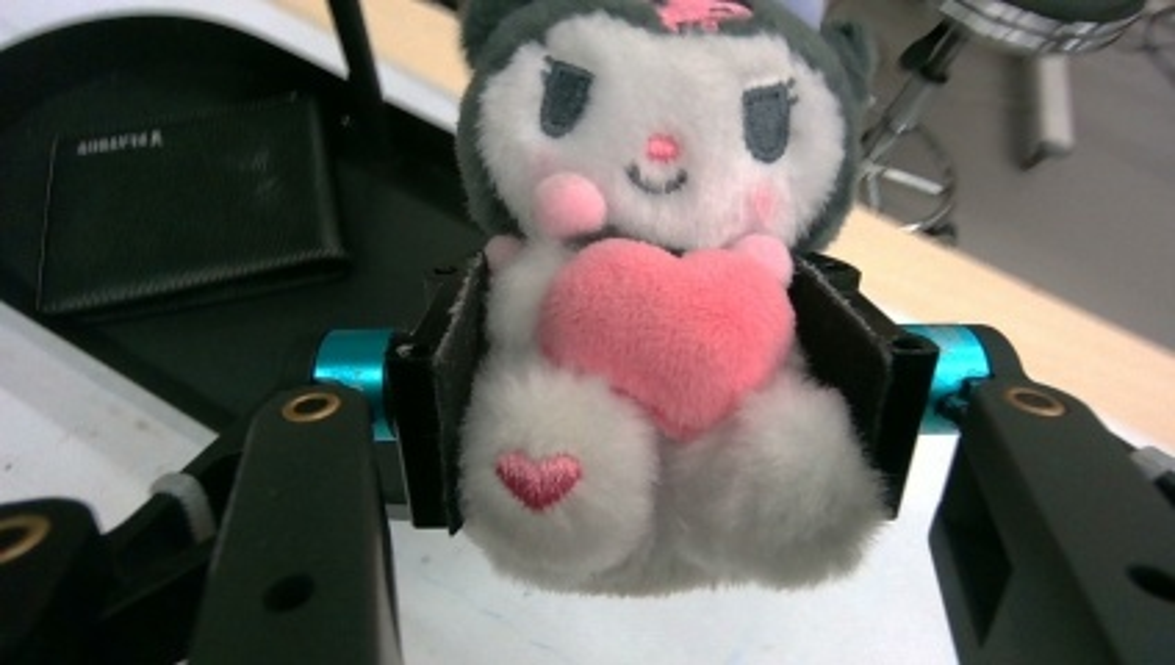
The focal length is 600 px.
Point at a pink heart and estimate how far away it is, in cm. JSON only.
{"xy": [672, 325], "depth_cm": 8.4}
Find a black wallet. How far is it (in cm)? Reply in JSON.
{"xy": [192, 217], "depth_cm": 24.6}
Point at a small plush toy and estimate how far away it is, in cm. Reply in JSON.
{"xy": [666, 475], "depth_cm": 8.6}
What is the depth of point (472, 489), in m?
0.086
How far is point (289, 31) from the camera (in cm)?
32.9
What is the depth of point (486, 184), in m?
0.114
